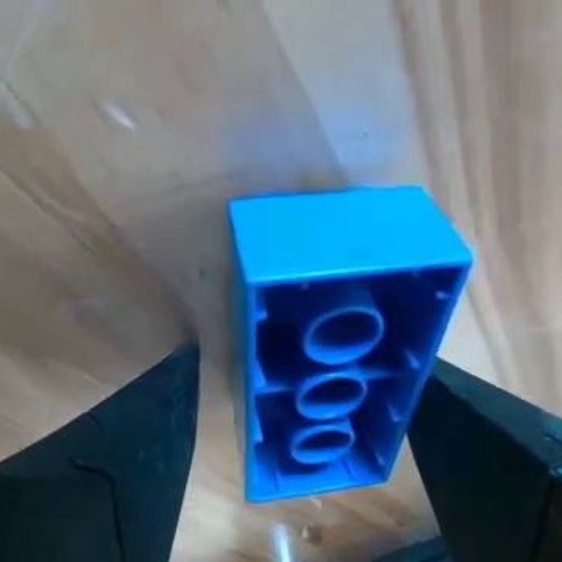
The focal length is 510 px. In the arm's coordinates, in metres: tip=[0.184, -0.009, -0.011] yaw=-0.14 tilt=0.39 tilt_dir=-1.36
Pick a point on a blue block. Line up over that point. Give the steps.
Blue block: pixel (352, 266)
Where the gripper would land: (306, 368)
Offset right in the picture ≈ 0.000 m
Offset up in the picture ≈ 0.044 m
Picture right, in the arm's axes = (cos(yaw), sin(yaw)) = (cos(-0.14), sin(-0.14)) = (0.990, -0.140)
Picture up, in the arm's axes = (-sin(yaw), cos(yaw)) = (0.140, 0.990)
Move = offset right · picture right + offset up · picture up = 0.000 · (0.990, -0.140) + 0.044 · (0.140, 0.990) = (0.006, 0.044) m
Goal = tip + move = (0.184, -0.009) + (0.006, 0.044) = (0.190, 0.035) m
Distance to move = √(0.006² + 0.044²) = 0.044 m
Lined up to begin with (within 0.02 m)? 0.044 ≥ 0.02, so no
